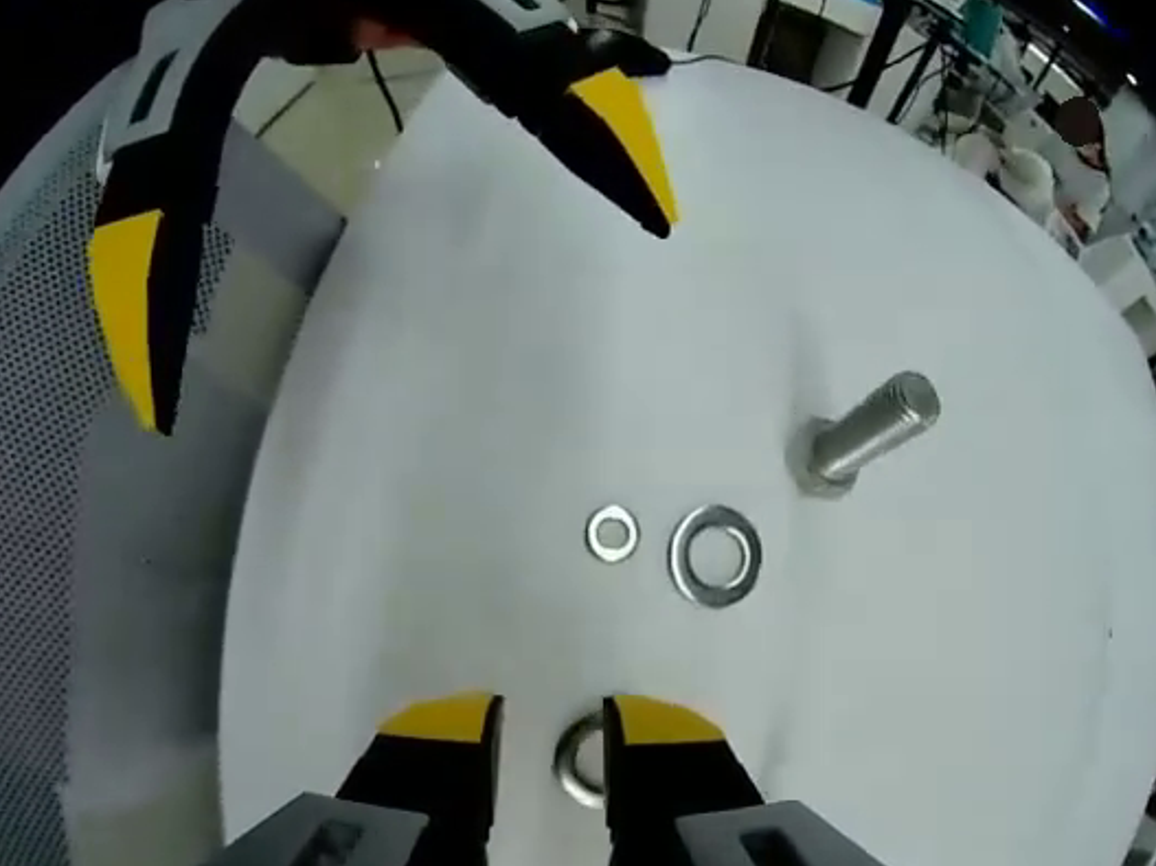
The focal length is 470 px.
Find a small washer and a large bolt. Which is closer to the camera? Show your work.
Small washer: pixel (615, 533), depth ≈ 16.1 cm
Large bolt: pixel (867, 433), depth ≈ 12.0 cm
Comparison: 12.0 < 16.1
Answer: large bolt
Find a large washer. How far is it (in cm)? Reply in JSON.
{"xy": [575, 764], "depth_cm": 14.0}
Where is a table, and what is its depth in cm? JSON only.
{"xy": [474, 288], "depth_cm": 19.0}
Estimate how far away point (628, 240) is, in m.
0.19
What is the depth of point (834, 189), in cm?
20.8
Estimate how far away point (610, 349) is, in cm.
17.9
